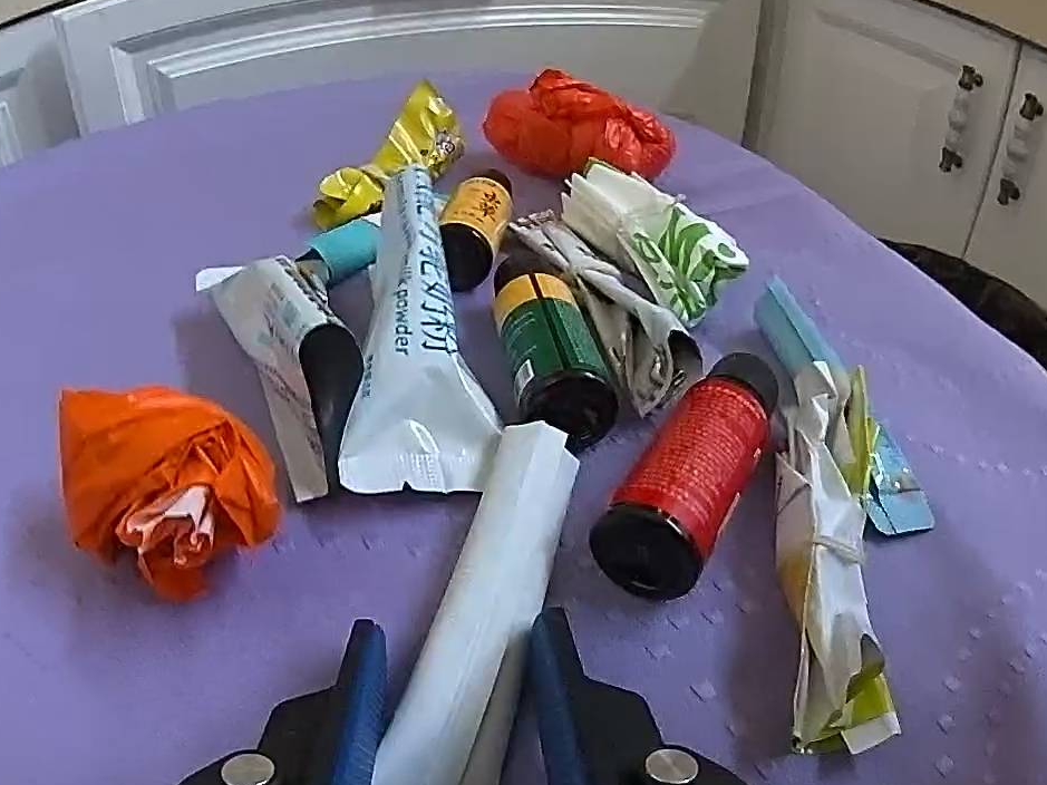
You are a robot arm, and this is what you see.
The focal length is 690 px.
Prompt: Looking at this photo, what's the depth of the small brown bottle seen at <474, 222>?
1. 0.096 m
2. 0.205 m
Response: 2

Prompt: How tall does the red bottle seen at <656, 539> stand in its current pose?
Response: 0.022 m.

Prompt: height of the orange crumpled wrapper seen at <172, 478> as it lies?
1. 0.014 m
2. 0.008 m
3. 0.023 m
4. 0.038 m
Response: 4

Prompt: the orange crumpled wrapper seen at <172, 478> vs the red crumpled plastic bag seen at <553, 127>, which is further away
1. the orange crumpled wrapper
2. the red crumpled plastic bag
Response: 2

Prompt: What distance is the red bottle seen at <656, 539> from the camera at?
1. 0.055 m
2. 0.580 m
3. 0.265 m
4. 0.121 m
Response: 4

